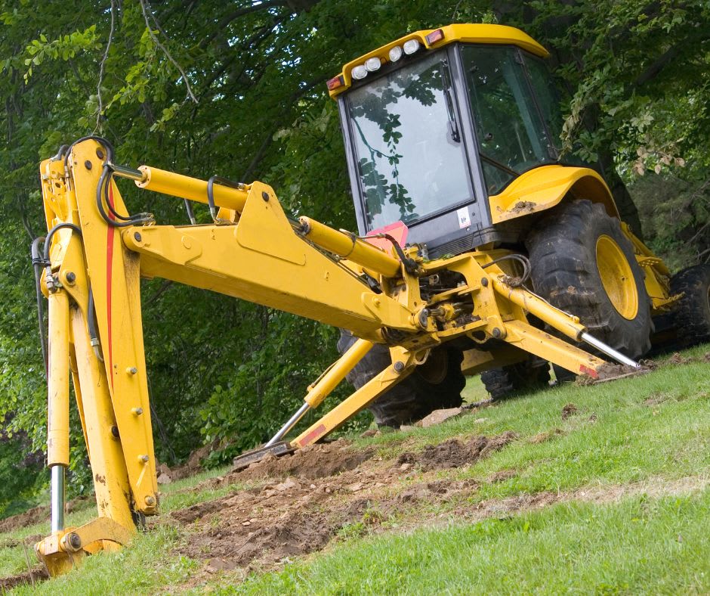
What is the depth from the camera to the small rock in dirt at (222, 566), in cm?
822.7
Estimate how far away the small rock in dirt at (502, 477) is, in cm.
948.4
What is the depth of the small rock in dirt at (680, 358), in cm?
1546.9
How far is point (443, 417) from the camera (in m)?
16.406
